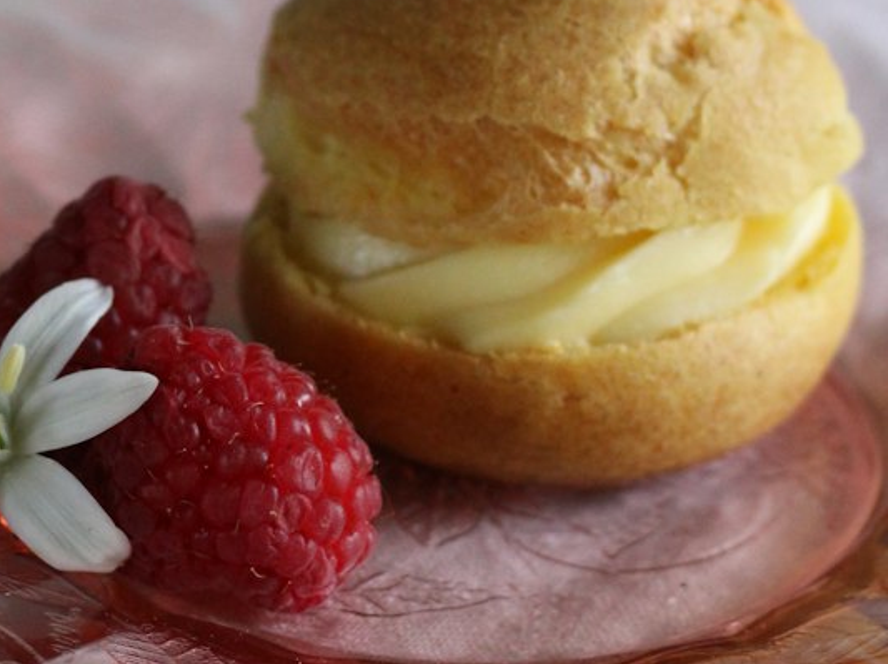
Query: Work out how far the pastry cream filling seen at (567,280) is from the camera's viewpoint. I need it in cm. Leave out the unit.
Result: 33.6
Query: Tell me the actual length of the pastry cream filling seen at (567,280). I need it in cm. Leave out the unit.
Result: 4.4
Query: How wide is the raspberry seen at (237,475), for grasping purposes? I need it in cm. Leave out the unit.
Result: 2.1
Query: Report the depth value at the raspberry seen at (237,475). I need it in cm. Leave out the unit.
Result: 31.3
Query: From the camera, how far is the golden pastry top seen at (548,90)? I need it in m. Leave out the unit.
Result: 0.335
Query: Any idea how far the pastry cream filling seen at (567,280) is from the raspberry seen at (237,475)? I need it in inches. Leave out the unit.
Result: 1.6
